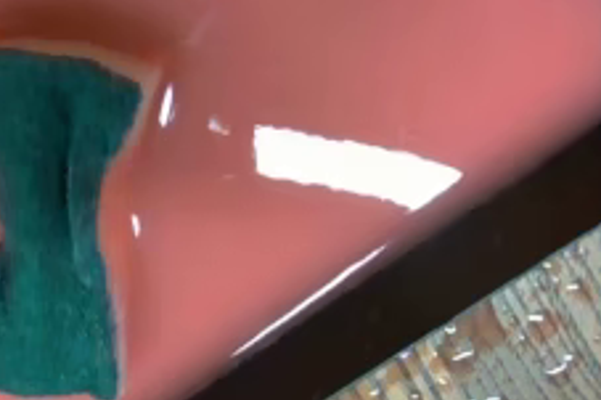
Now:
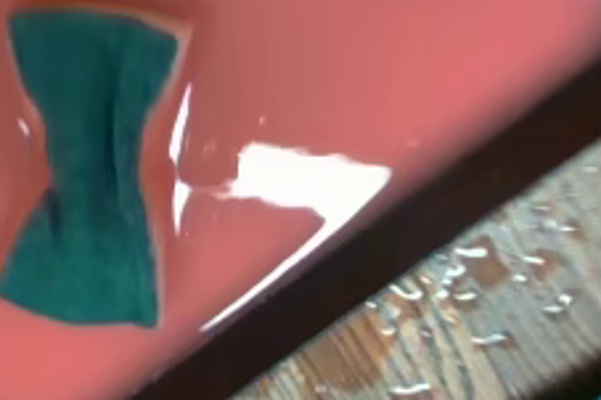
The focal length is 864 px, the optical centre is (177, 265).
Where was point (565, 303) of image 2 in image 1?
[566, 365]
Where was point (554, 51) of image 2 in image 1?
[568, 98]
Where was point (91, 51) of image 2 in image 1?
[44, 97]
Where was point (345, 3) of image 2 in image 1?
[336, 41]
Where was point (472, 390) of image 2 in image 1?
out of view
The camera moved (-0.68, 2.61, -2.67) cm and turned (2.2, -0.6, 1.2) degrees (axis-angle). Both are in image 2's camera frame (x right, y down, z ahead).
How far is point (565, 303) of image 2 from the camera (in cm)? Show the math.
Same point in image 1: (566, 365)
Lens distortion: small
With the camera's turn undone = (566, 365) rotated by (-2.2, 0.6, -1.2) degrees = (581, 391)
Parallax in y = 391 - 303 = 88 px
Pixels from centre = 391 - 265 = 126 px
Depth = (focal length * move down - pixels from centre * move ahead) / parallax = (864 * 2.61 - 126 * (-2.67)) / 88 = (2255.04 - (-336.42)) / 88 = 2591.46 / 88 = 29.4 cm
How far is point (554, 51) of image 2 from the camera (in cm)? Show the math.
Same point in image 1: (568, 98)
Lens distortion: small
With the camera's turn undone = (568, 98) rotated by (-2.2, 0.6, -1.2) degrees = (573, 123)
Parallax in y = 123 - 51 = 72 px
Pixels from centre = 123 - 265 = -142 px
Depth = (focal length * move down - pixels from centre * move ahead) / parallax = (864 * 2.61 - (-142) * (-2.67)) / 72 = (2255.04 - 379.14) / 72 = 1875.9 / 72 = 26.1 cm
